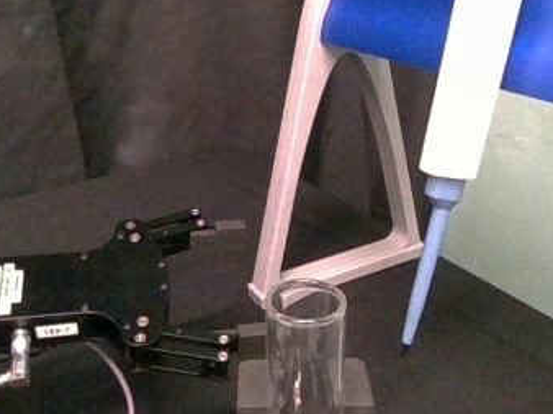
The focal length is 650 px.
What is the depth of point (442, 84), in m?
0.311
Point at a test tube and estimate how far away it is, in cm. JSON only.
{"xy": [303, 308], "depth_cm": 14.4}
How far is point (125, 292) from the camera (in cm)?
34.0
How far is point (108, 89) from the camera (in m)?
0.755
